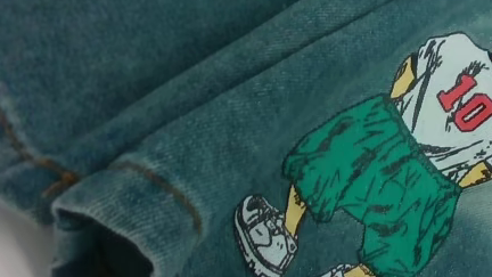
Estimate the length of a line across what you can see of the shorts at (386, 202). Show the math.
True size ≈ 5.6 cm
Edge pixels: (324, 124), (430, 257)
Apparent size = √((430 − 324)² + (257 − 124)²) = 170 px
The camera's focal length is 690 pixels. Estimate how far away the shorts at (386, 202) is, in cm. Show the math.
Distance from the camera = focal length × true size / apparent size = 690 × 5.6 / 170 = 22.7 cm
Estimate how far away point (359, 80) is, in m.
0.218
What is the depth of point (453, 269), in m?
0.230
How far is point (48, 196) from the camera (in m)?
0.162
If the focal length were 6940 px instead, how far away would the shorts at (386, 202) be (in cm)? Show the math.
Distance from the camera = focal length × true size / apparent size = 6940 × 5.6 / 170 = 228.6 cm
